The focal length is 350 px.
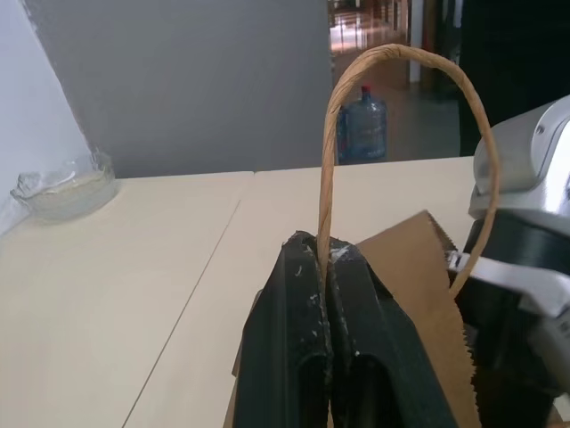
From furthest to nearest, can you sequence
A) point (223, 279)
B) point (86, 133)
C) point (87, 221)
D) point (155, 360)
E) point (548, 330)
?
point (86, 133) > point (87, 221) > point (223, 279) > point (155, 360) > point (548, 330)

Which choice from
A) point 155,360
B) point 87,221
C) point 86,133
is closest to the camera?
point 155,360

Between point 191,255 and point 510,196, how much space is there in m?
0.369

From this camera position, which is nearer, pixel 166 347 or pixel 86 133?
pixel 166 347

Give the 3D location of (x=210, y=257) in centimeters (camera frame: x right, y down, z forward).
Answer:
(-9.3, 5.1, 44.4)

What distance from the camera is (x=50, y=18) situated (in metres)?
0.626

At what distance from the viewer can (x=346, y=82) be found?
82mm

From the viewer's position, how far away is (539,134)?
0.166 m

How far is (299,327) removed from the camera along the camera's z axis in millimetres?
62

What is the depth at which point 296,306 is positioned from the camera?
0.213 feet

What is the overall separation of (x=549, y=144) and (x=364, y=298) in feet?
0.500

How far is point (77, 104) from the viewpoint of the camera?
2.341ft

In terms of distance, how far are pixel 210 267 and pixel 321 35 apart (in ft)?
1.511

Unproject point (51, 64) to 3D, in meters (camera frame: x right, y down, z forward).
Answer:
(-0.451, -0.294, 0.674)

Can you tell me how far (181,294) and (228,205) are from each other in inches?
7.47

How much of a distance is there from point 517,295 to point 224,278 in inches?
12.27

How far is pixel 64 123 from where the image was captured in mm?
707

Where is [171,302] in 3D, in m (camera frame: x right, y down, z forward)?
(-0.123, 0.093, 0.384)

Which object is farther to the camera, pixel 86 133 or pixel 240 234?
pixel 86 133

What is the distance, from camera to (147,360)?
0.323 metres

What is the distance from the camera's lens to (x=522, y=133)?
0.172 m

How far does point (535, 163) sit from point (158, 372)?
1.041ft

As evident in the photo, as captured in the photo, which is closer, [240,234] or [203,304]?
[203,304]
